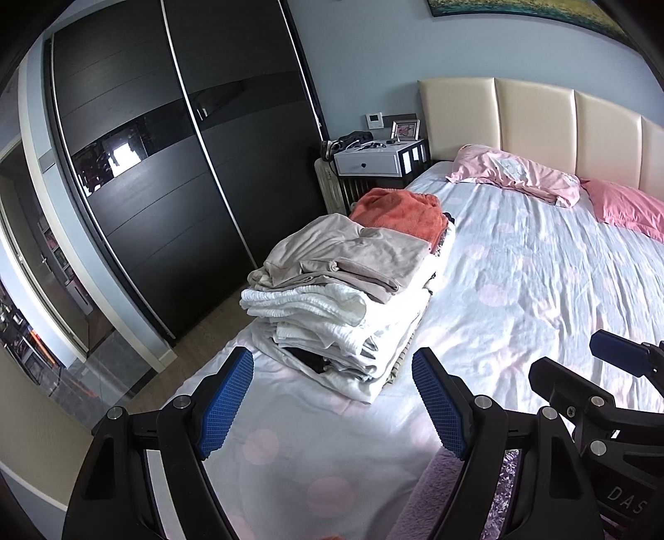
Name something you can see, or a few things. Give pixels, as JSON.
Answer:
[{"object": "cream headboard", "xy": [540, 112]}]

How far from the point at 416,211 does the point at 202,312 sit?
140.6cm

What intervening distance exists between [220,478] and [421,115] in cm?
188.2

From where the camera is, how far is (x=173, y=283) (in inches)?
50.10

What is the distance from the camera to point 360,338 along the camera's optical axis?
0.309 m

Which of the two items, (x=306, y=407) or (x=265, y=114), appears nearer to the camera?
(x=306, y=407)

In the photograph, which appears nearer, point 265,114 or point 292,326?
point 292,326

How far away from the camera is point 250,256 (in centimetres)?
162.7

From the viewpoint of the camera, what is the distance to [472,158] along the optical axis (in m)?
1.014

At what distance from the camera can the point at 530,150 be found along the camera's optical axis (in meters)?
0.921

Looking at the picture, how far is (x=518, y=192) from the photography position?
84.0 centimetres

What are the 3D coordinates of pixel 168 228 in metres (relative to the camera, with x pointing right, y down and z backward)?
(-0.890, -0.289, -1.168)

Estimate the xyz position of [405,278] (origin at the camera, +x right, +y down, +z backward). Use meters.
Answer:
(0.108, -0.003, -0.365)

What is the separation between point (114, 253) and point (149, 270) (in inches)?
9.23

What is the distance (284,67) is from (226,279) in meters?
1.559

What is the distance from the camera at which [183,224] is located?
4.033ft

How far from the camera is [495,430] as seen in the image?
5.7 centimetres

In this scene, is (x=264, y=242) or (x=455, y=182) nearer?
(x=455, y=182)
